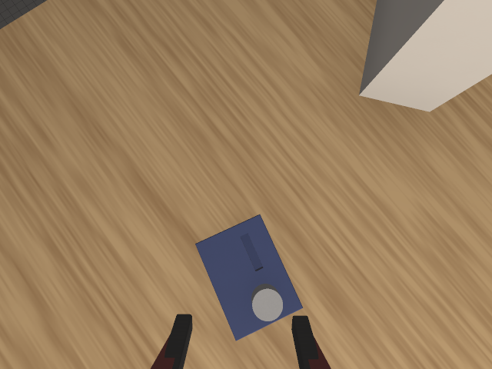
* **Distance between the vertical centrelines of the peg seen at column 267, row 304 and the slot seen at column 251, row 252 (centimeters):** 3
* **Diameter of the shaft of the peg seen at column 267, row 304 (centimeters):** 2
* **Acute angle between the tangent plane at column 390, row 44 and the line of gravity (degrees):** 0
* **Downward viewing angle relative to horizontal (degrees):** 81
